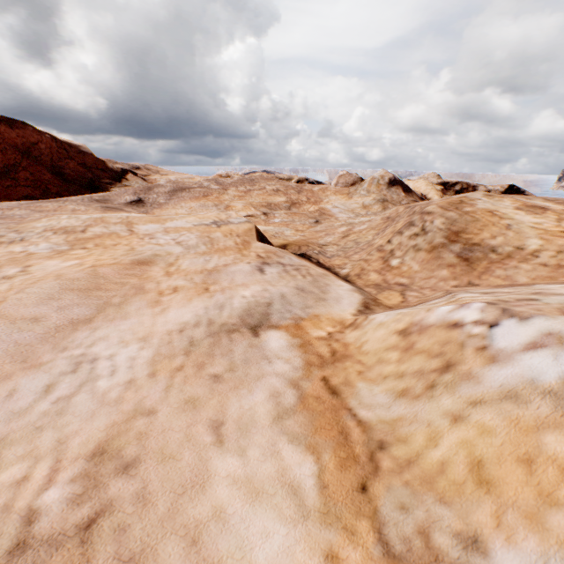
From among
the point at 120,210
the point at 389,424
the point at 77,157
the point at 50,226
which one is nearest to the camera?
the point at 389,424

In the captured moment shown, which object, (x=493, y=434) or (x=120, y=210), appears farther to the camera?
(x=120, y=210)

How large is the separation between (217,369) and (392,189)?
22.8 meters

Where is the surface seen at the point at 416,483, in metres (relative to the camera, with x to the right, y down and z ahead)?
(0.93, 1.40, 1.95)

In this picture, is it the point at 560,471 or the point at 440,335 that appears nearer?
the point at 560,471

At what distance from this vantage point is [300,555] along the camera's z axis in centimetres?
172

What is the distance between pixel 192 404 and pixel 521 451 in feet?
8.27

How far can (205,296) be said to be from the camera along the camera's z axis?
444 cm

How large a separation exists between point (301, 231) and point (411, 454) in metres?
10.5

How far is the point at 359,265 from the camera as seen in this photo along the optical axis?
22.0 feet

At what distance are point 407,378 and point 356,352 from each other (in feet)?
2.53

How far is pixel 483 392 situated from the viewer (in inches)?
87.0

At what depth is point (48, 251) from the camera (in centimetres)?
585

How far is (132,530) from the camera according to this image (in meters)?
1.76

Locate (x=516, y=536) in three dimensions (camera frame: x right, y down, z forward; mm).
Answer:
(1396, 1512, 1677)

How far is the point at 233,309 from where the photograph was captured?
4125 mm

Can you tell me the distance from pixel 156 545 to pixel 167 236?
6513 millimetres

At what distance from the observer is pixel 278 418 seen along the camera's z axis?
97.7 inches

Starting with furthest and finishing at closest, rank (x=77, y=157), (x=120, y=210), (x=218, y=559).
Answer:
(x=77, y=157) → (x=120, y=210) → (x=218, y=559)

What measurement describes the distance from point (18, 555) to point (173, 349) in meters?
1.87

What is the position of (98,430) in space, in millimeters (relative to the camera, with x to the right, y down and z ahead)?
(-1541, 1245, 2365)

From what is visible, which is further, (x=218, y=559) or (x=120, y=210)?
(x=120, y=210)

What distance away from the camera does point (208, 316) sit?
3924mm
